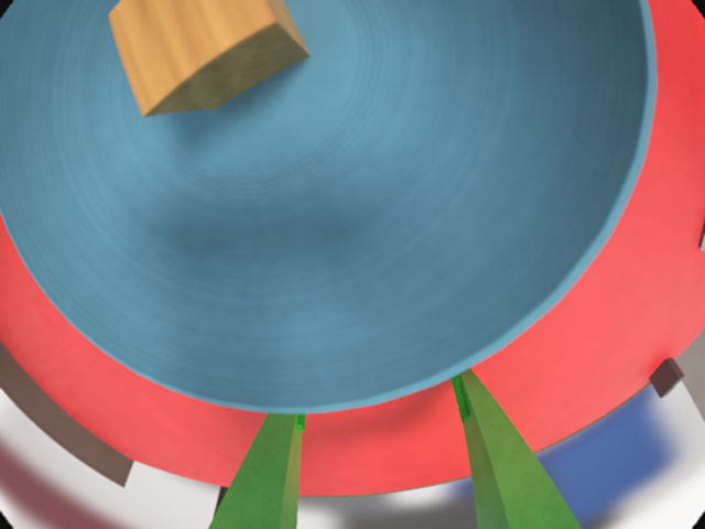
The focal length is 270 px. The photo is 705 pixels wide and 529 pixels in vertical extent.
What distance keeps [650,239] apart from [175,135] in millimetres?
209

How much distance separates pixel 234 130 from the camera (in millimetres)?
62

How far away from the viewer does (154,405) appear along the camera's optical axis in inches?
7.01

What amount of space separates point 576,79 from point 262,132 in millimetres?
72

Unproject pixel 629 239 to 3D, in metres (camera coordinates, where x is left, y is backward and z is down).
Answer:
(-0.130, -0.076, -0.012)

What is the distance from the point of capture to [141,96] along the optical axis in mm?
31

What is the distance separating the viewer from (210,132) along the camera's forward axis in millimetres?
62

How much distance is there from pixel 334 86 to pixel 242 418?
0.20 metres

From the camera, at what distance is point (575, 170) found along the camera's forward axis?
30 mm

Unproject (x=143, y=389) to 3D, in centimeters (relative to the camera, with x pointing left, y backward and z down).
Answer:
(18.0, -16.3, 10.8)

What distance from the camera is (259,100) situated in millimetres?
58

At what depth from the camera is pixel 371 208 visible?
0.06 m

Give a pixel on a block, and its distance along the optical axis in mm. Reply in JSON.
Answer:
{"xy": [202, 50], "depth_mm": 28}

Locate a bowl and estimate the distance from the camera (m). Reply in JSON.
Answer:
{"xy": [326, 191], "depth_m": 0.068}

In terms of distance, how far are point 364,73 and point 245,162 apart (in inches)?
1.57

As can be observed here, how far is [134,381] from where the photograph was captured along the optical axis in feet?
0.52
